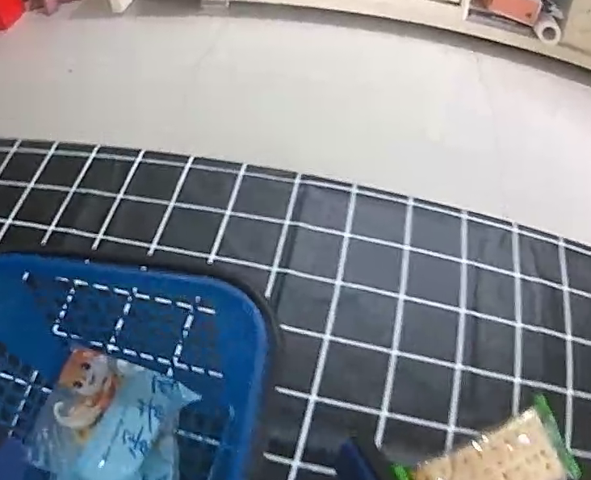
**Question:** Tell me whether the black grid mat seen at (x=459, y=277) is closer to the camera than the pale tile floor seen at (x=256, y=93).
**Answer:** Yes

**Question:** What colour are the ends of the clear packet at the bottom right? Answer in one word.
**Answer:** Green

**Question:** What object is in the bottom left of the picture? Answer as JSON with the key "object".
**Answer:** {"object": "blue plastic basket"}

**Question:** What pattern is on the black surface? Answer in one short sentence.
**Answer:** It has a grid of white lines.

